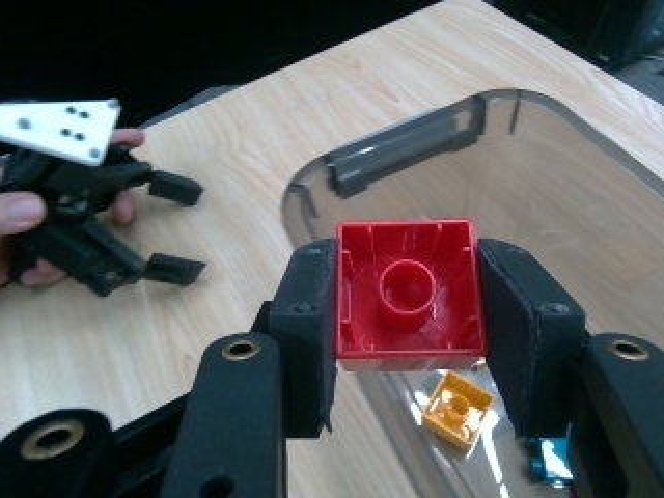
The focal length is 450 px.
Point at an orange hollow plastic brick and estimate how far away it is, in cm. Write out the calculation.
Location: (461, 401)
Endpoints: (443, 437), (472, 385)
Size in pixels = √((472 - 443)² + (437 - 385)²) = 60 px
Real size ≈ 3.5 cm
Depth = focal length × real size / size in pixels = 450 × 3.5 / 60 = 26.2 cm
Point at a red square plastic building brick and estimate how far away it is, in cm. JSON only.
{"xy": [409, 295], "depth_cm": 10.8}
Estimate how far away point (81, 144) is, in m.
0.261
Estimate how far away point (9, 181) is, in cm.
26.5
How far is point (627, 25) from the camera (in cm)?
125.6
